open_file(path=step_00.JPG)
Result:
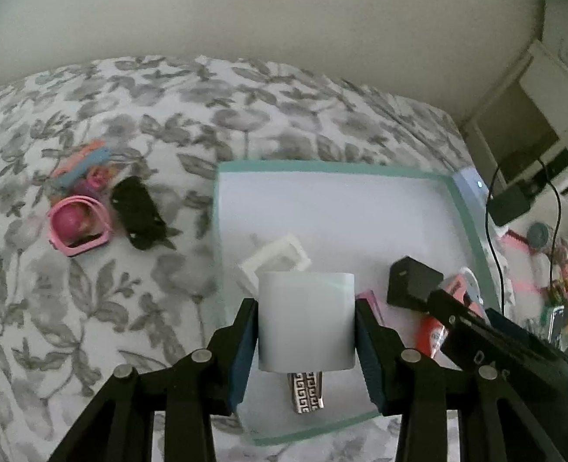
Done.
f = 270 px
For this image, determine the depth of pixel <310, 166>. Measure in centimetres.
26.2 cm.

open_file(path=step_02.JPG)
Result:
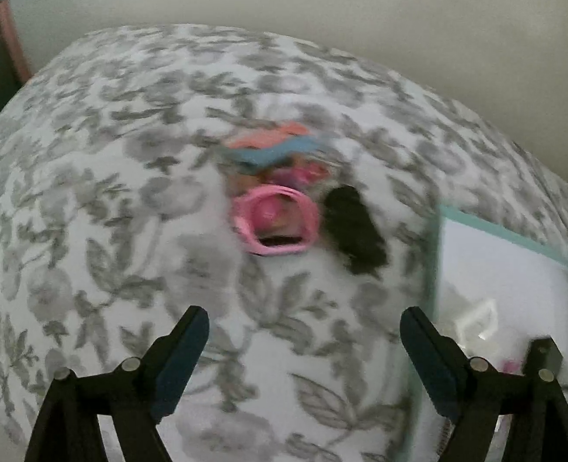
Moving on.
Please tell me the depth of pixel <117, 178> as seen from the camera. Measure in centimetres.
23.4 cm.

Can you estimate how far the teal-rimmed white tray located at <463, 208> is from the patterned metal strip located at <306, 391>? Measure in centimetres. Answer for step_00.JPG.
28.9 cm.

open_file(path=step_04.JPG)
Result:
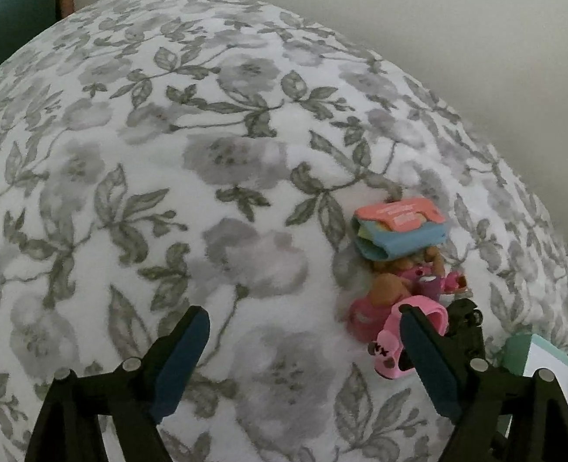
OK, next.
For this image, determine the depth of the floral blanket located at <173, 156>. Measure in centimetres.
18.0 cm.

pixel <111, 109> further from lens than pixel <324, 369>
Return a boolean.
True

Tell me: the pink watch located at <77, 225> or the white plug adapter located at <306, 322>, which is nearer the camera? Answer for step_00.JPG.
The white plug adapter.

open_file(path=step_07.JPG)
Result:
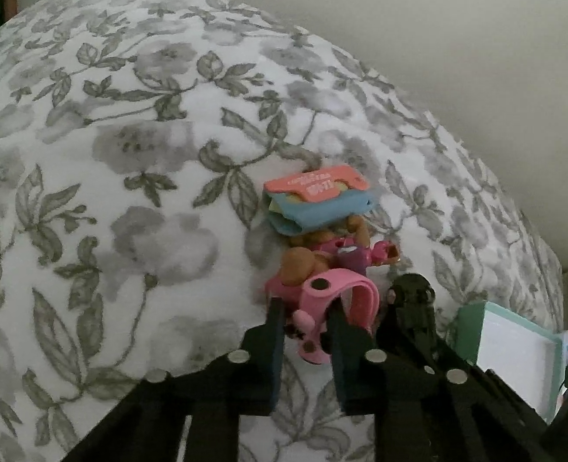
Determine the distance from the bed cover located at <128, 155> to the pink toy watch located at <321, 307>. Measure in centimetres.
15.6 cm.

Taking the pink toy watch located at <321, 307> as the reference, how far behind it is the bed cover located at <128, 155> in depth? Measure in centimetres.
4.2 cm.

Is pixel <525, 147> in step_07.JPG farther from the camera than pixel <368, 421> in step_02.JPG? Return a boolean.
True

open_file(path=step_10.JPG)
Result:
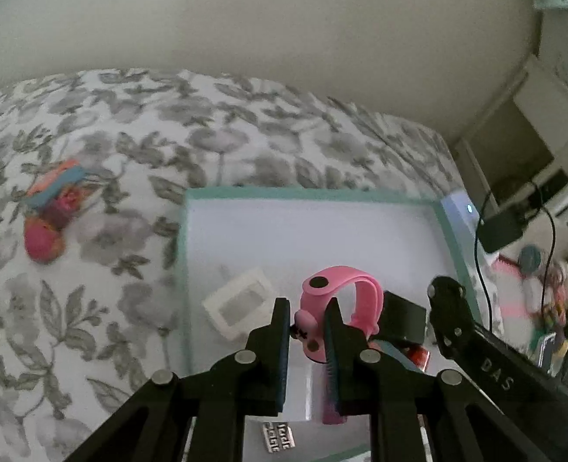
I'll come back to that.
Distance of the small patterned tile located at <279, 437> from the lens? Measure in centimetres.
15.4 cm.

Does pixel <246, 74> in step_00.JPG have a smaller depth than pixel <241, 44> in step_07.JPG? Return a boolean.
False

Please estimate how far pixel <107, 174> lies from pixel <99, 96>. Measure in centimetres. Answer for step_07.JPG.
8.9 cm.

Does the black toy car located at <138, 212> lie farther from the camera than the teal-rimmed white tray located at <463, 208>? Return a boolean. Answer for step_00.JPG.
False

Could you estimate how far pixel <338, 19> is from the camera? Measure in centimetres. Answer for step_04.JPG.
31.8 cm.

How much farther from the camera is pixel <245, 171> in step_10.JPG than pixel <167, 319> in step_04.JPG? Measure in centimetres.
13.5 cm.

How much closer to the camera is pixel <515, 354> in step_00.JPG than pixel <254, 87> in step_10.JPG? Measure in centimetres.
29.2 cm.

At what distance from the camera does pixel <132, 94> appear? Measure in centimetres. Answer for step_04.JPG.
20.2 cm.

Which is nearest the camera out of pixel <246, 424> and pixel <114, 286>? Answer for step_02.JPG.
Pixel <246, 424>.

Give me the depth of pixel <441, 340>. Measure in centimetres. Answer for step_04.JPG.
7.7 cm.

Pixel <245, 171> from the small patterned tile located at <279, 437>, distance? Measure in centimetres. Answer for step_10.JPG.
24.8 cm.

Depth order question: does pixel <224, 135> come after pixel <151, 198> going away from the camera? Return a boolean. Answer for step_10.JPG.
True

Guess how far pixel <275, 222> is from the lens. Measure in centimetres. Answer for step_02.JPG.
20.7 cm.

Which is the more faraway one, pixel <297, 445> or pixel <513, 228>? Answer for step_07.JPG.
Pixel <513, 228>.

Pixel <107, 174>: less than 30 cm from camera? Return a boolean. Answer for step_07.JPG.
True

